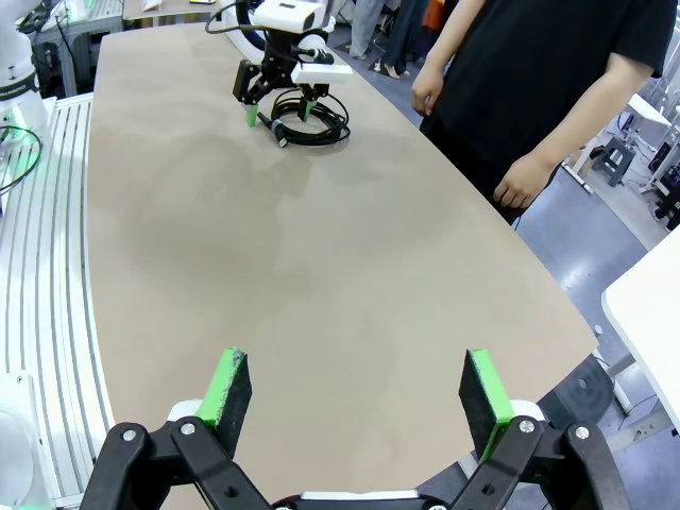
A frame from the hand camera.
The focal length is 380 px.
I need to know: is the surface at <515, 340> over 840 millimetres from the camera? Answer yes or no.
no
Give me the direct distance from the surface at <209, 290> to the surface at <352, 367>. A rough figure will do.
roughly 171 millimetres
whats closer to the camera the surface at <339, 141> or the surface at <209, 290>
the surface at <209, 290>
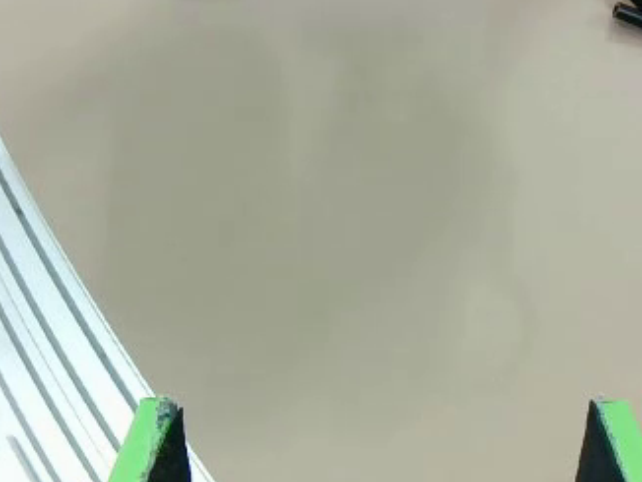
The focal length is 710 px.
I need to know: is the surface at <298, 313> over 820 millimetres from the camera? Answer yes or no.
no
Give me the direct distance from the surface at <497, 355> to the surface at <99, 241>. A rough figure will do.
roughly 252 millimetres
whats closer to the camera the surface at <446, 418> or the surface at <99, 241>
the surface at <446, 418>
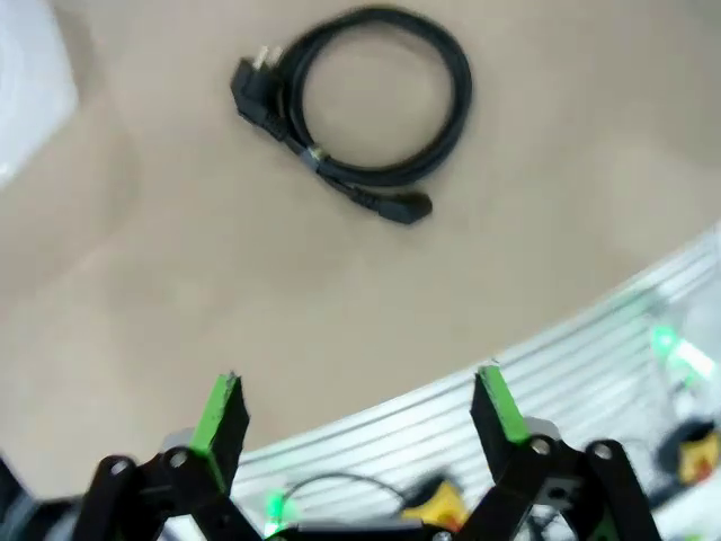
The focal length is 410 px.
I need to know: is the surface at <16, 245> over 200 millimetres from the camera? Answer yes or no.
yes
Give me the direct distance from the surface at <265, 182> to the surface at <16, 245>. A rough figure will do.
roughly 273 millimetres
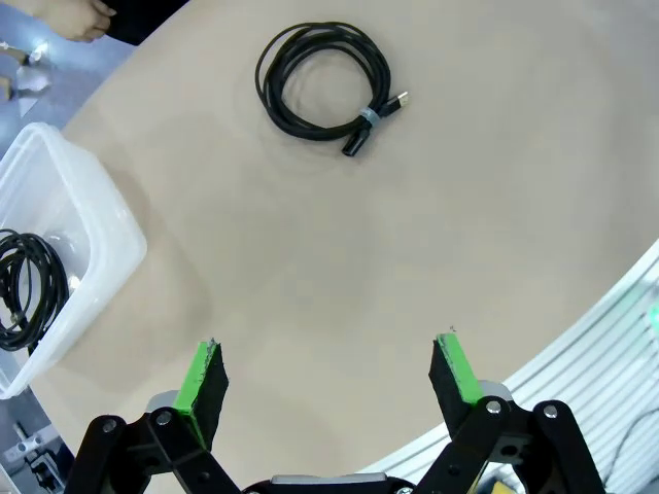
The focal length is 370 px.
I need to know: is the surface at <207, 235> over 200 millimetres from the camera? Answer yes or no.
yes
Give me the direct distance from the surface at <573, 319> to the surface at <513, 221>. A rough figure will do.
roughly 133 millimetres
